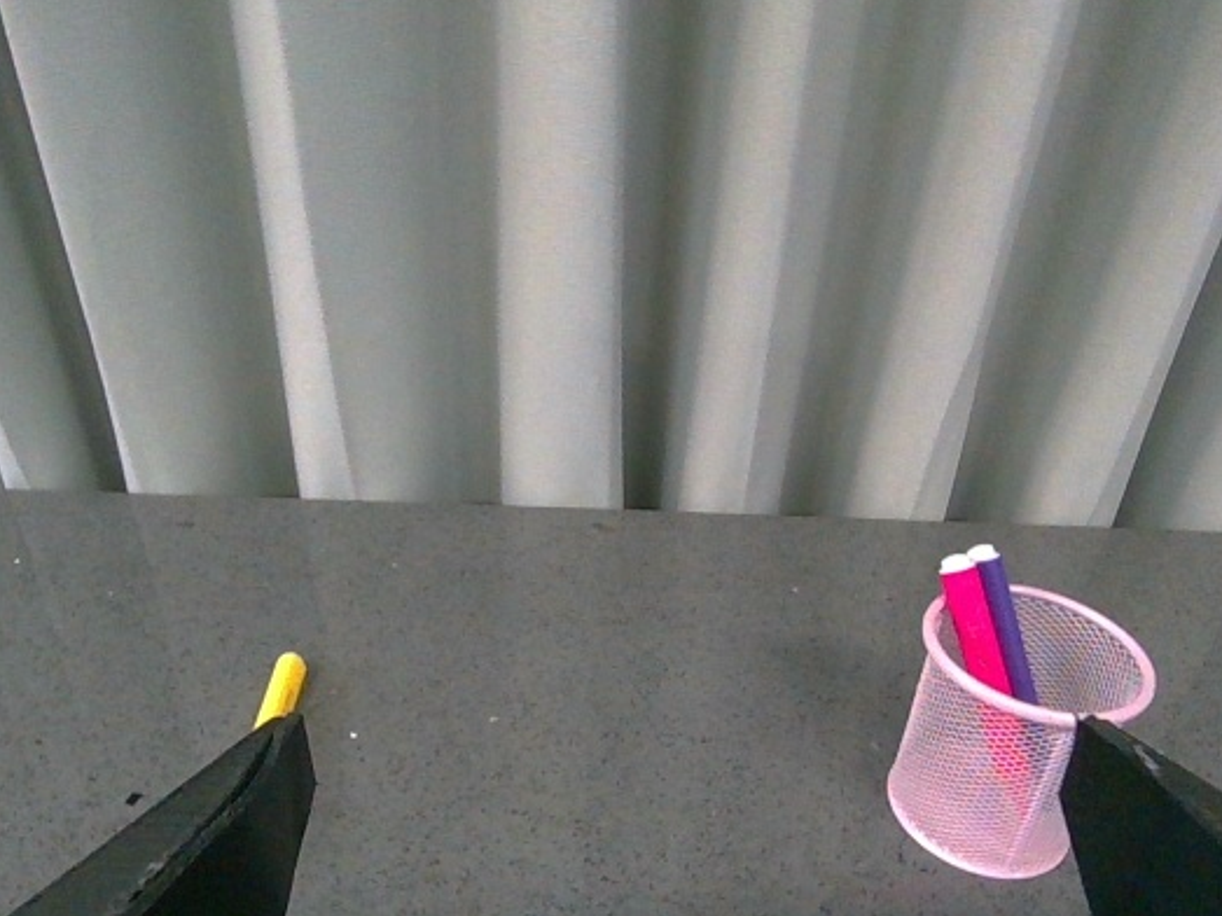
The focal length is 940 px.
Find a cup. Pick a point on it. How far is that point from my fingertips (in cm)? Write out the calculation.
Where the fingertips would meet: pixel (674, 754), depth ~ 10.2 cm
Cup: pixel (991, 767), depth ~ 37.2 cm
Forward = object depth - fingertip depth = 37.2 - 10.2 = 27.0 cm
Right of the fingertips ~ 15.1 cm
Down from the fingertips ~ 6.3 cm
Straight-line distance = sqrt(forward**2 + right**2 + down**2) = sqrt(27.0**2 + 15.1**2 + 6.3**2) = 31.6 cm
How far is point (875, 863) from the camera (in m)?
0.402
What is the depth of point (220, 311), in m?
0.627
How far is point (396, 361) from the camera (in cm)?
62.5
